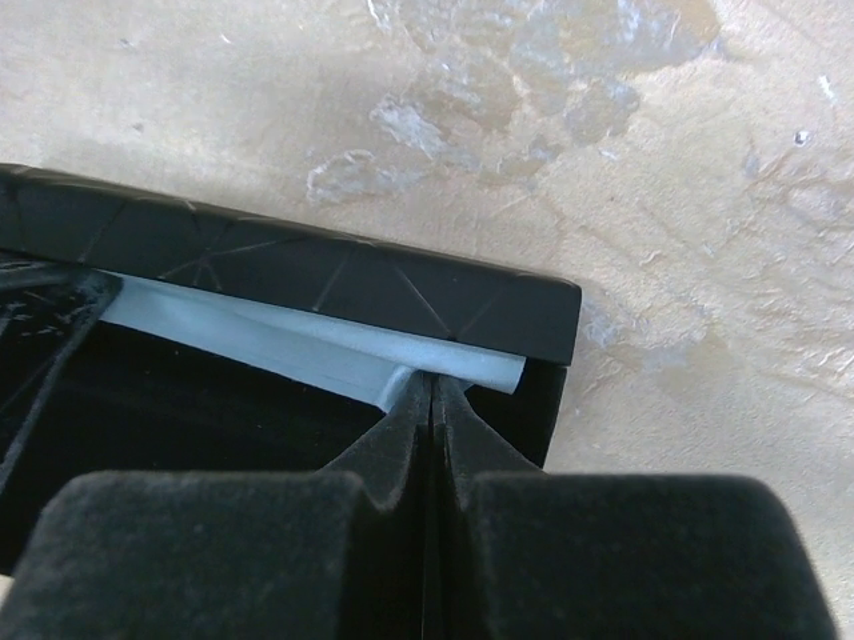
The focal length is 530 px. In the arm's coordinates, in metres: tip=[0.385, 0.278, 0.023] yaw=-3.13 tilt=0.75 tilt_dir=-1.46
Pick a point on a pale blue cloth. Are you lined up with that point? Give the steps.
Pale blue cloth: pixel (267, 340)
Going straight down, the gripper lands at: (434, 376)
Offset right in the picture ~ -0.048 m
Offset up in the picture ~ 0.012 m
Picture right, in the arm's axes = (cos(yaw), sin(yaw)) = (cos(-3.13), sin(-3.13)) = (-1.000, -0.012)
Picture up, in the arm's axes = (-sin(yaw), cos(yaw)) = (0.012, -1.000)
Move = offset right * picture right + offset up * picture up = -0.048 * (-1.000, -0.012) + 0.012 * (0.012, -1.000) = (0.048, -0.011) m
New position = tip + move = (0.385, 0.278) + (0.048, -0.011) = (0.433, 0.267) m
Length of the move = sqrt(0.048**2 + (-0.011)**2) = 0.049 m
Lined up (within 0.02 m)? 0.049 >= 0.02, so no
